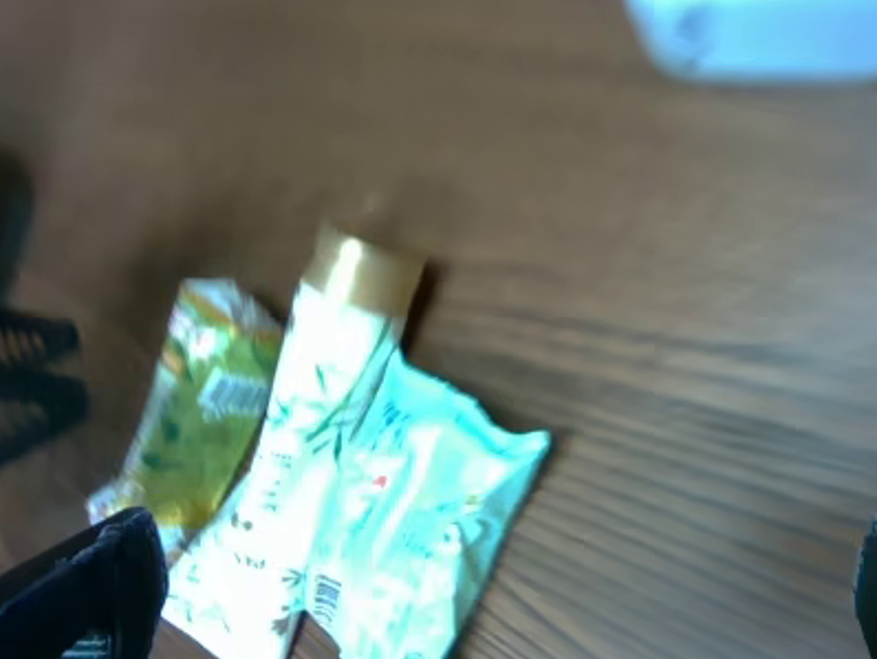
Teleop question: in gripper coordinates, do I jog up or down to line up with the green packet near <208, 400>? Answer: Down
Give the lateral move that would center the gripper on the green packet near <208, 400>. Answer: 13.9 centimetres to the left
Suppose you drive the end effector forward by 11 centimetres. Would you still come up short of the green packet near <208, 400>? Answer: Yes
